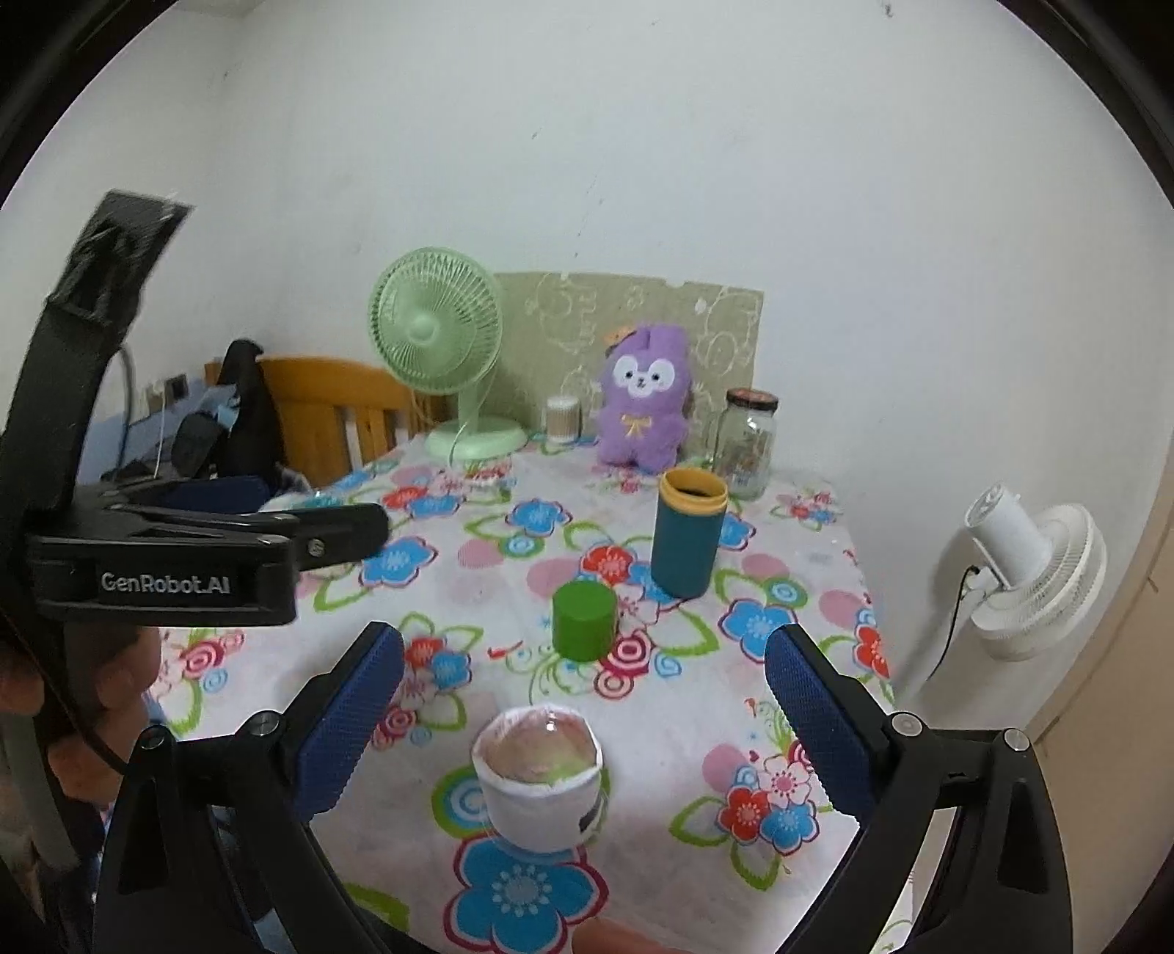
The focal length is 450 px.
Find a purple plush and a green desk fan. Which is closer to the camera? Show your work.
Purple plush: at (646, 379), depth ≈ 63.9 cm
Green desk fan: at (434, 316), depth ≈ 55.3 cm
Comparison: 55.3 < 63.9
Closer to the camera: green desk fan
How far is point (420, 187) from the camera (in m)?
0.670
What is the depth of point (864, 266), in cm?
52.5
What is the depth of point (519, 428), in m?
0.762
